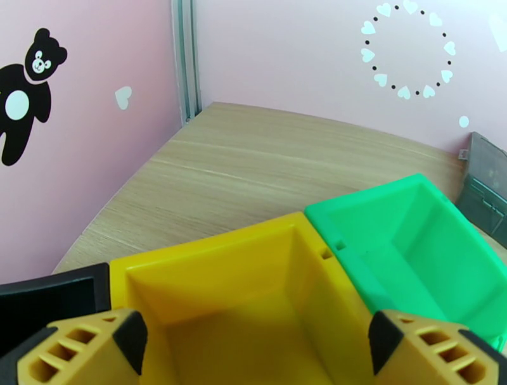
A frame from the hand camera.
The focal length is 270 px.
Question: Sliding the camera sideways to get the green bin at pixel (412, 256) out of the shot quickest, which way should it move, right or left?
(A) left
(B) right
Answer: (A) left

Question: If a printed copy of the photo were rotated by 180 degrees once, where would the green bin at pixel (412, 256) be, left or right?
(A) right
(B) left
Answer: (B) left

